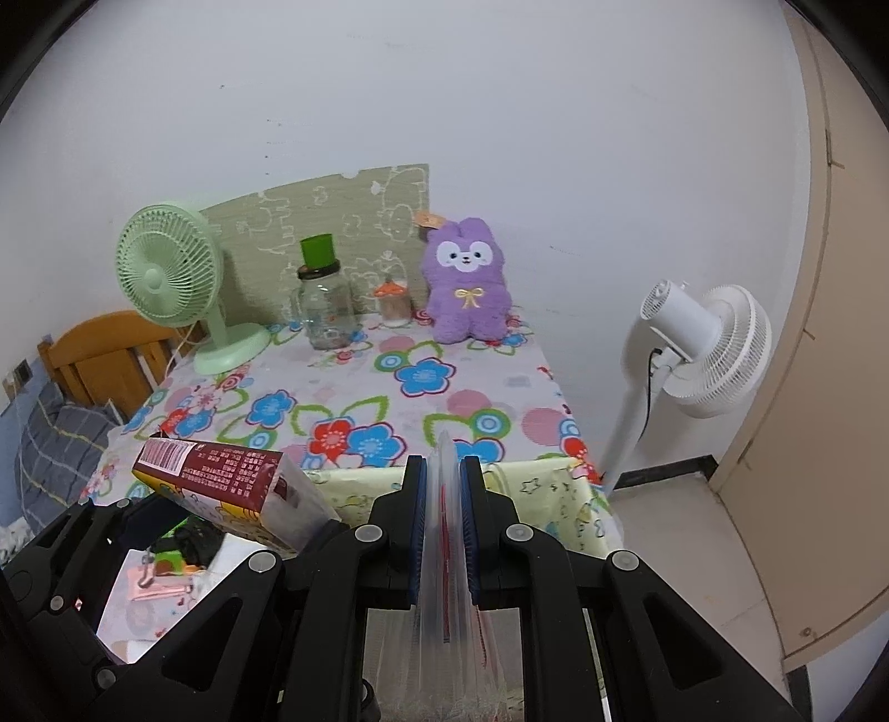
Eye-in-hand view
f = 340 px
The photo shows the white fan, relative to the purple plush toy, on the right.
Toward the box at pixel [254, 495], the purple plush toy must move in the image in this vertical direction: down.
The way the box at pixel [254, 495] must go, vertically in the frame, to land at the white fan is up.
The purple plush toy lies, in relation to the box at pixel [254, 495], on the right side of it in the image.
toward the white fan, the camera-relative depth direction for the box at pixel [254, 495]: farther
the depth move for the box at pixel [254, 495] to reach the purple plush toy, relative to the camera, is farther
